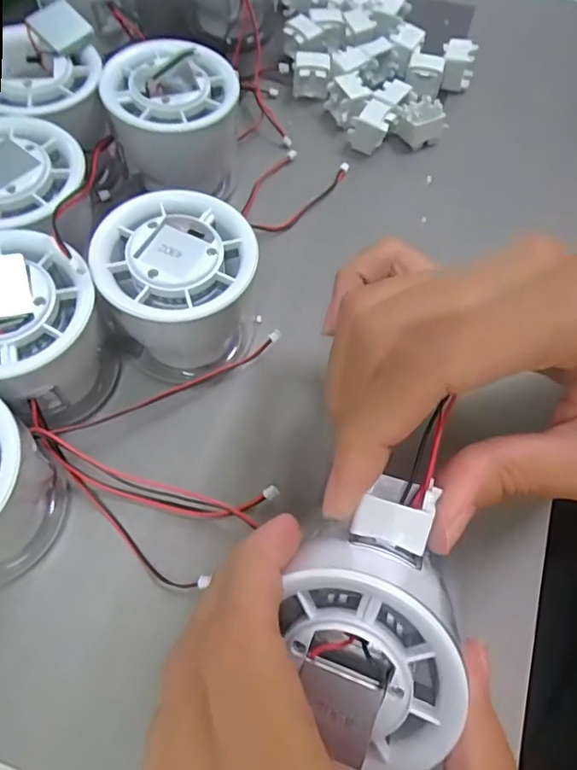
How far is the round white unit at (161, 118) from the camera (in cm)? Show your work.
Opposite edges: (169, 38), (168, 188)
Physical size: about 7.0 cm
Apparent size = sqrt((169 - 168)^2 + (188 - 38)^2) = 150 px
Focal length: about 530 px
Distance from the camera = focal length * physical size / apparent size = 530 * 7.0 / 150 = 24.7 cm
